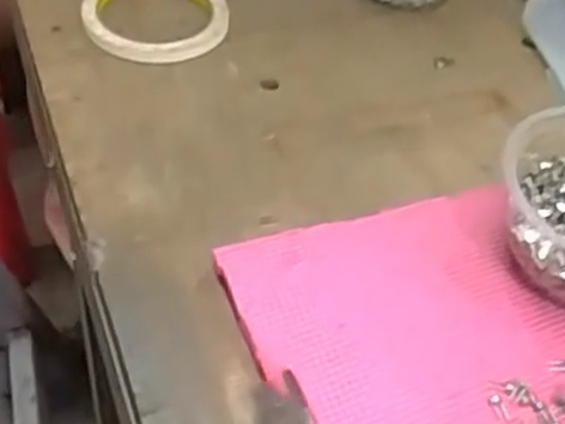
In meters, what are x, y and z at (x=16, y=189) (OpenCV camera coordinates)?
(-0.461, -0.039, 1.524)

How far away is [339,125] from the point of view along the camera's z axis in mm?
542

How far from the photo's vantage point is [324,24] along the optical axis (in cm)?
61.8

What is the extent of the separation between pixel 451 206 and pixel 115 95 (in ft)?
0.732

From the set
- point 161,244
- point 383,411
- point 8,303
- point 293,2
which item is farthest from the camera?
point 8,303

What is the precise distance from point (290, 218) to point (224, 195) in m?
0.040

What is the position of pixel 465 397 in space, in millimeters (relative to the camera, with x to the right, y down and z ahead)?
(86, 87, 400)

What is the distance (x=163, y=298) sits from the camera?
44.5 centimetres

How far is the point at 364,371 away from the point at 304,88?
0.727ft

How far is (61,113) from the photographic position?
522 millimetres

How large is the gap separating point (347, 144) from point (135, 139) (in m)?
0.129

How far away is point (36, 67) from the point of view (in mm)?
557

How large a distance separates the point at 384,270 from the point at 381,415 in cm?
8.1

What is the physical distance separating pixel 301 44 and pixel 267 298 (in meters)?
0.235

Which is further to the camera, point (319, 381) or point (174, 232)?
point (174, 232)

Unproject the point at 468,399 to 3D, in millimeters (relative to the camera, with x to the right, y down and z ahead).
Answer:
(87, 88, 399)

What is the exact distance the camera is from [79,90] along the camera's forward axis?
54.0 cm

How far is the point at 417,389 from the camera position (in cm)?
40.1

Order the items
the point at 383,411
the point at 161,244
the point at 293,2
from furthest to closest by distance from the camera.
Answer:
1. the point at 293,2
2. the point at 161,244
3. the point at 383,411

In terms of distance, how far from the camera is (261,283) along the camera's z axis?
435 mm

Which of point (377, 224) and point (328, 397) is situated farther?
point (377, 224)

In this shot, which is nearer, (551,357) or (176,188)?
(551,357)

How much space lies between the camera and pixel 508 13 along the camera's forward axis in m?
0.634
